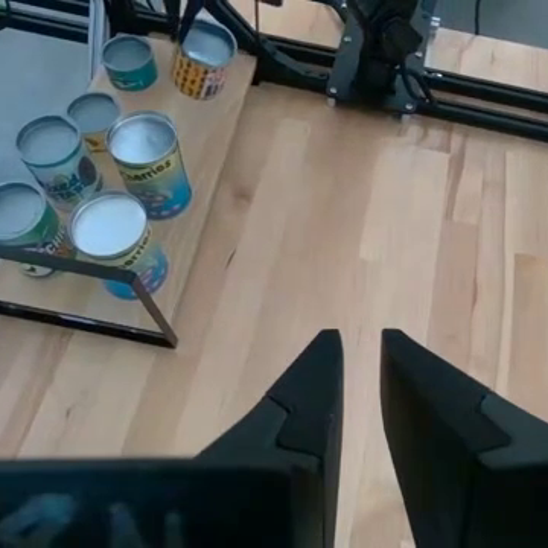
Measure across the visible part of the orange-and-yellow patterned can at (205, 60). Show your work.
Real size ≈ 6.3 cm
Edge pixels: (175, 49), (228, 69)
Size in the image = √((228 − 175)² + (69 − 49)²) = 57 px
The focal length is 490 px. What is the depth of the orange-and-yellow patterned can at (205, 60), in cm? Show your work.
Distance = focal length × real size / size in the image = 490 × 6.3 / 57 = 54.2 cm
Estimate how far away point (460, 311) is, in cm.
57.1
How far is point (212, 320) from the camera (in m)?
0.549
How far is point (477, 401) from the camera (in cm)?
7.1
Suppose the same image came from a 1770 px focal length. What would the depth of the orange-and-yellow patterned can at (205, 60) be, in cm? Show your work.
Distance = focal length × real size / size in the image = 1770 × 6.3 / 57 = 195.6 cm
